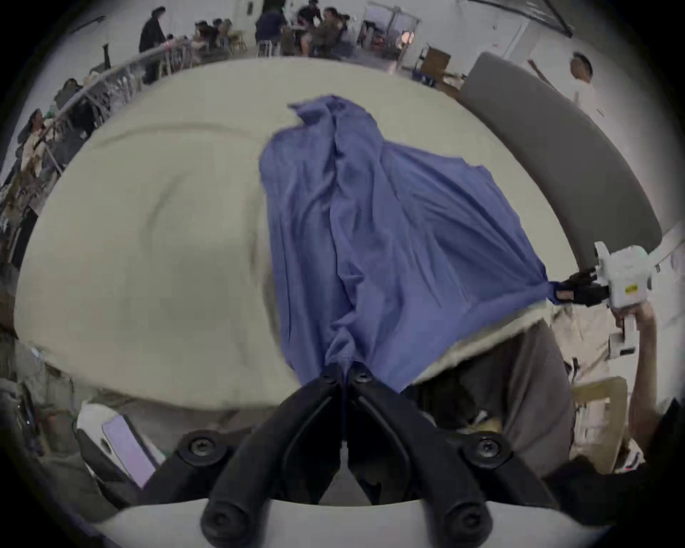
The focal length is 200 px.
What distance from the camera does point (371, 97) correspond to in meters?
0.473

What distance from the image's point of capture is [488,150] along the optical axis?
0.541 meters

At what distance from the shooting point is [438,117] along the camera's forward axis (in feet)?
1.772
